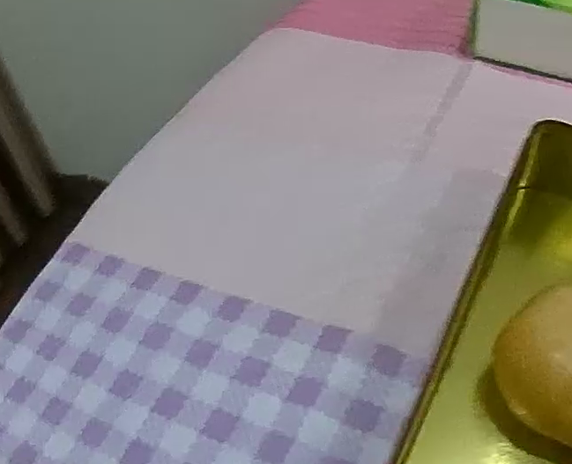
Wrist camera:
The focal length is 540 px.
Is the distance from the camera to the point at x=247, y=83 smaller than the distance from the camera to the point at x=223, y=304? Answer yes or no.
no

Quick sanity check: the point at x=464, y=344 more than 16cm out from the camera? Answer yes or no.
yes

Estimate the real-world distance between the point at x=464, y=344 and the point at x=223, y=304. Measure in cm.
10.9cm

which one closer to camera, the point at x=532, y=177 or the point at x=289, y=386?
the point at x=289, y=386

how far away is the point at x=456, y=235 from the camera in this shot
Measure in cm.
25.6cm

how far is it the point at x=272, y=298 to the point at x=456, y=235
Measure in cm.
9.4cm

